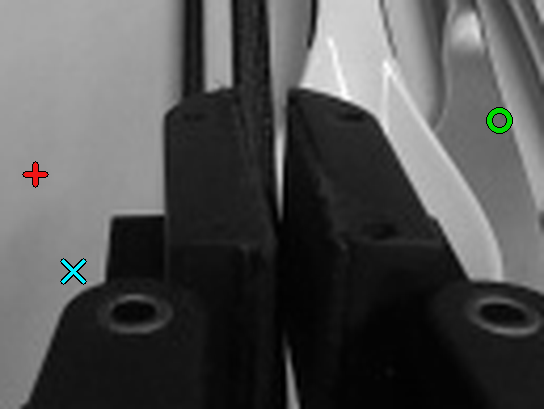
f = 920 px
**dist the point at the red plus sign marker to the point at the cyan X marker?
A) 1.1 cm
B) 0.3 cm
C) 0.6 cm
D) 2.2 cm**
D)

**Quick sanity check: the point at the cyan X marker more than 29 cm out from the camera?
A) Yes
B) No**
B)

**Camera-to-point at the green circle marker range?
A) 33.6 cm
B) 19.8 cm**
B)

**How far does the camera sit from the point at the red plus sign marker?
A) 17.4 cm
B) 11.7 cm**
A)

